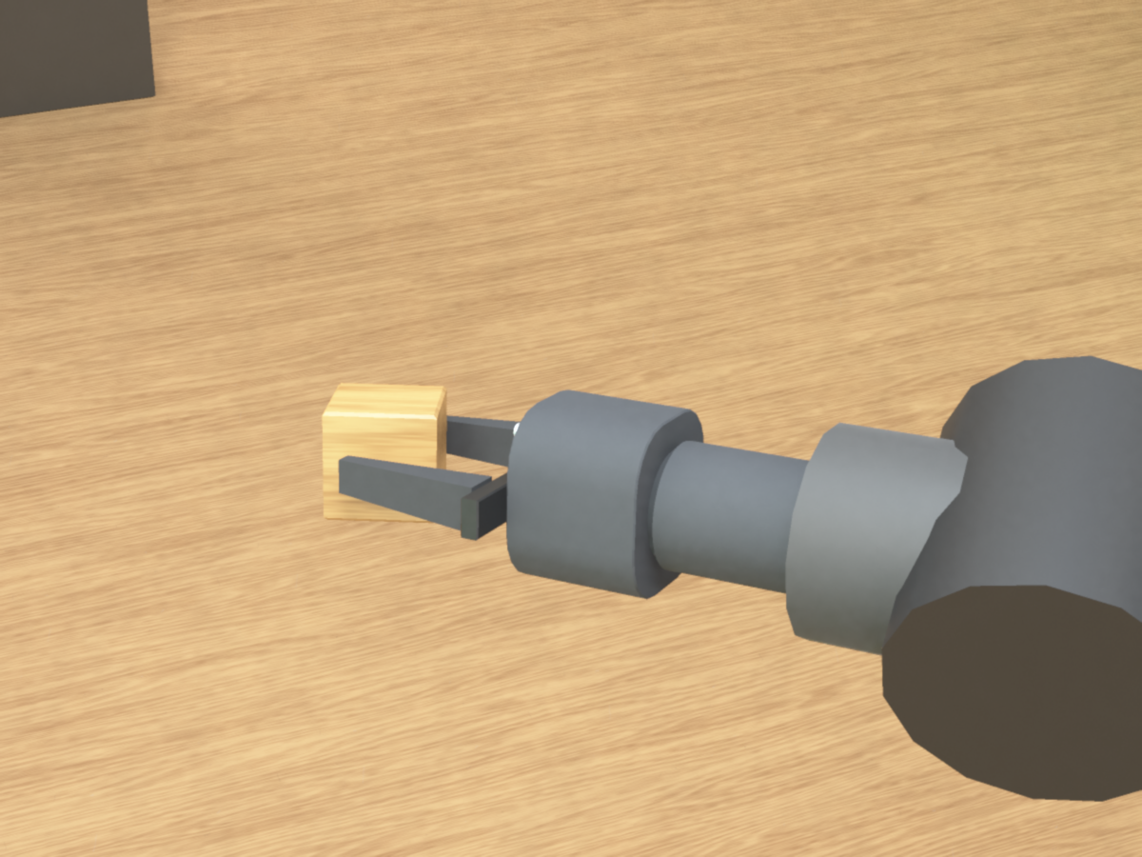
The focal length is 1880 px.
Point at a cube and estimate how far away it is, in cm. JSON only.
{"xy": [381, 436], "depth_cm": 59.7}
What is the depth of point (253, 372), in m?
2.091
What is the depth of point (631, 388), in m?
2.123
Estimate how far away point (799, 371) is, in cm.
216.6
